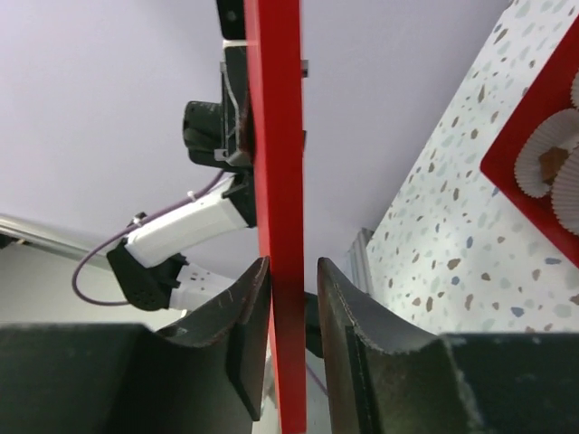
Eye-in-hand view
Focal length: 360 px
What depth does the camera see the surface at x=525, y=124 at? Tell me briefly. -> I'd say 0.345 metres.
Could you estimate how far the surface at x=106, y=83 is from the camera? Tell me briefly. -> Looks like 0.680 metres.
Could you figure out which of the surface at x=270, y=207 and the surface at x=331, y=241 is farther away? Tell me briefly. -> the surface at x=331, y=241
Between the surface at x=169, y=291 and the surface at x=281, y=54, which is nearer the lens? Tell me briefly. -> The surface at x=281, y=54, I think.
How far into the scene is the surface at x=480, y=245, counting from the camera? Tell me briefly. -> 0.423 metres, roughly.
